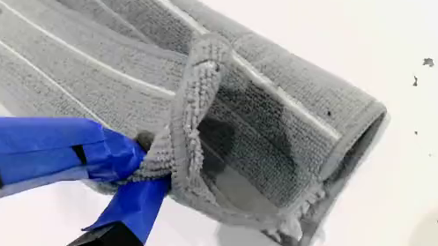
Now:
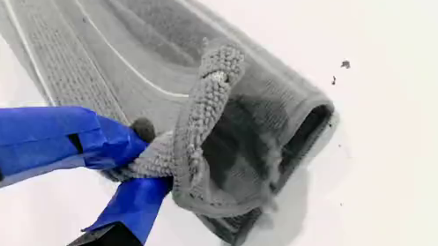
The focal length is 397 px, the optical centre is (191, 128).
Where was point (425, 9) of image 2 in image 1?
out of view
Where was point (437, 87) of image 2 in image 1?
out of view
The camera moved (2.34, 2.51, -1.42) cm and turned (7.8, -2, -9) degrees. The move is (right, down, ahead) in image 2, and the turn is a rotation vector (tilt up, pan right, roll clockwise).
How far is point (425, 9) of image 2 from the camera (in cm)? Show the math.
In image 1: out of view, so can't triangulate
Depth ~ 16.7 cm
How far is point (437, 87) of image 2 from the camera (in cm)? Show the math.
In image 1: out of view, so can't triangulate
Depth ~ 16.2 cm
